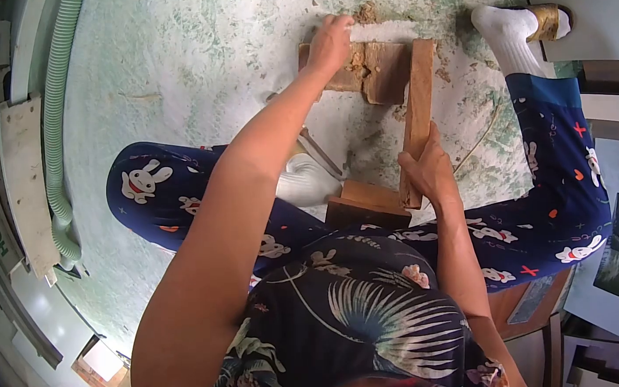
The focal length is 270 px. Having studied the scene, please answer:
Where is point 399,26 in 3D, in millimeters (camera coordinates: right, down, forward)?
(166, -329, 442)

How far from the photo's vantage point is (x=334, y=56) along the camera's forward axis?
401 millimetres

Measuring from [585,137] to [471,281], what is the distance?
0.279 m

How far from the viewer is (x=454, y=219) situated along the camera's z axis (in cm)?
33.3

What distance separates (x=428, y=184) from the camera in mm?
349

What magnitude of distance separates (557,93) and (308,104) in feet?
1.270

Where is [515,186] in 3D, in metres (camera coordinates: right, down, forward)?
(0.502, -0.007, 0.530)

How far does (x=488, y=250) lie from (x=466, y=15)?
0.459 meters

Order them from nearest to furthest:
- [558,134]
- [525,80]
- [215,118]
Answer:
[558,134] < [525,80] < [215,118]

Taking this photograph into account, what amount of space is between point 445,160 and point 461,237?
0.117 m

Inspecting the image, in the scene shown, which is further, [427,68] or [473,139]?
[473,139]

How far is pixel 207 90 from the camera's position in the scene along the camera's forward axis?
1.899ft

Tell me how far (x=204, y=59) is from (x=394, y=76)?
0.429 metres

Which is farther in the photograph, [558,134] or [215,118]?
[215,118]

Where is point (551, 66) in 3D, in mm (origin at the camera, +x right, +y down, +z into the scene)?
(533, -280, 375)

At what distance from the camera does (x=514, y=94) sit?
325 mm

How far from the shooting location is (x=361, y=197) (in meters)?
0.540

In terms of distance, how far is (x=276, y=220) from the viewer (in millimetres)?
404

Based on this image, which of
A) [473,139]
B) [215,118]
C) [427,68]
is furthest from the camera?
[215,118]

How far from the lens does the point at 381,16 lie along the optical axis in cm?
43.9

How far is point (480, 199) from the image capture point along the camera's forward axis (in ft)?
1.848

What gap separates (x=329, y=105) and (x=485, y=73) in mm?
349

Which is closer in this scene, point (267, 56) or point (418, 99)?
point (418, 99)
